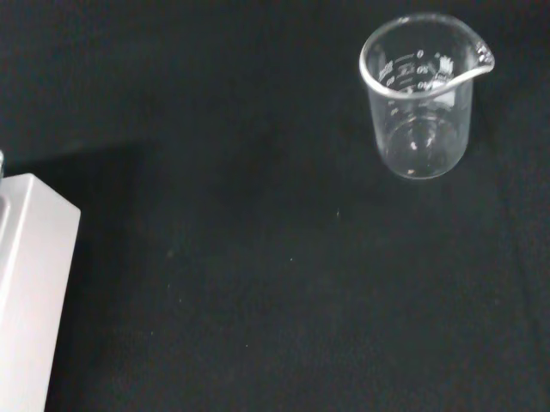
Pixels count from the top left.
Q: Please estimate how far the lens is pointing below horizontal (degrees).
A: ~58°
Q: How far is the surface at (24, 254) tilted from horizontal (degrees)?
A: ~90°
